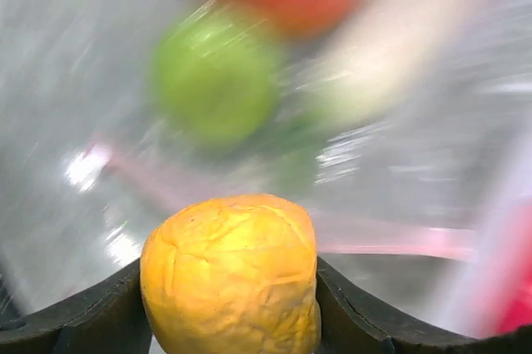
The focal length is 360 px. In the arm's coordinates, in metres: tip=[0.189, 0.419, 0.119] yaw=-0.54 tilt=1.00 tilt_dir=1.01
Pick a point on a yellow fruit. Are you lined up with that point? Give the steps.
Yellow fruit: at (229, 265)
Spot straight below the gripper: (232, 262)
Offset right in the image: about 0.000 m
Offset up in the image: about -0.001 m
Image right, in the arm's axes = (cos(yaw), sin(yaw)) = (cos(-0.54), sin(-0.54)) = (0.858, -0.514)
Image up, in the arm's axes = (-sin(yaw), cos(yaw)) = (0.514, 0.858)
Move = offset right * image right + offset up * image up = 0.000 * (0.858, -0.514) + (-0.001) * (0.514, 0.858) = (-0.001, -0.001) m
Target = tip + move = (0.189, 0.419) + (-0.001, -0.001) = (0.188, 0.418) m
Length of the move = sqrt((-0.001)^2 + (-0.001)^2) = 0.001 m
Lined up (within 0.02 m)? 0.001 < 0.02, so yes
